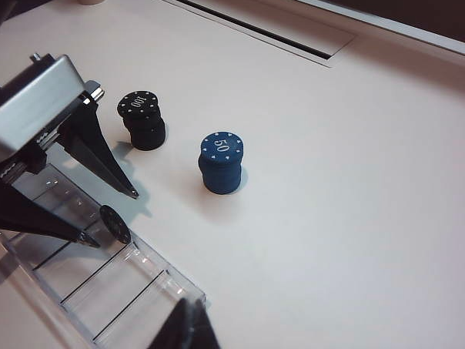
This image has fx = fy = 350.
Q1. What's the distance between the gripper's fingertips and the small round black poker chip?
(A) 21 centimeters
(B) 45 centimeters
A1. (A) 21 centimeters

